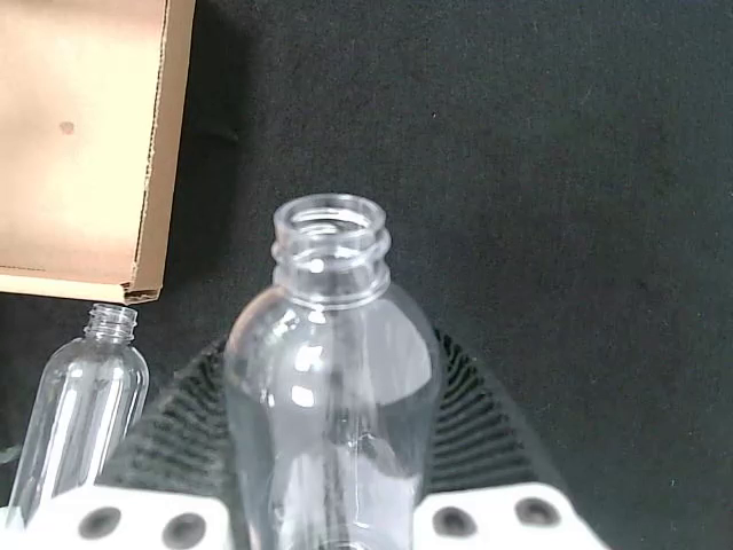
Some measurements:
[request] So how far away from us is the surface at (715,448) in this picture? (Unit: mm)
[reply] About 278 millimeters
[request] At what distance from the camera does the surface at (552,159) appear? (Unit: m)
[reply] About 0.269 meters
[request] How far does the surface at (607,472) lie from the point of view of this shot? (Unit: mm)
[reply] About 272 millimeters
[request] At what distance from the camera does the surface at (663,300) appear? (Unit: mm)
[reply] About 276 millimeters
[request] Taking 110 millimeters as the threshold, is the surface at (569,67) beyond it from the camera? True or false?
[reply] True
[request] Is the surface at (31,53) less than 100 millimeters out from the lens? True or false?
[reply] False
